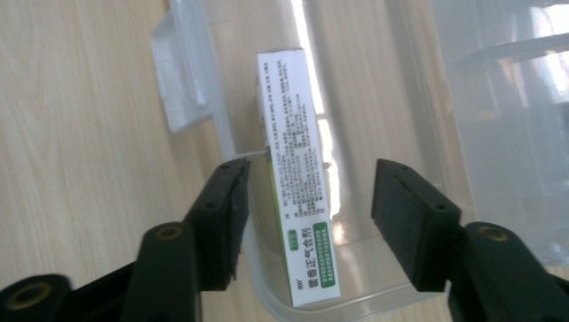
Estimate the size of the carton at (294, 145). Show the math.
Actual size ≈ 13.7 cm
Endpoints: (279, 51), (319, 301)
Size in pixels = sqrt((319 - 279)^2 + (301 - 51)^2) = 253 px
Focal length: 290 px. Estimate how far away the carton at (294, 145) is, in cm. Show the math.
Depth = focal length * actual size / size in pixels = 290 * 13.7 / 253 = 15.7 cm
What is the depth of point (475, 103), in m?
0.275
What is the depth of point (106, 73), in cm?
24.1
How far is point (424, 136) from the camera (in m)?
0.270
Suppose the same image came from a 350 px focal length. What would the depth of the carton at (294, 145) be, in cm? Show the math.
Depth = focal length * actual size / size in pixels = 350 * 13.7 / 253 = 19.0 cm
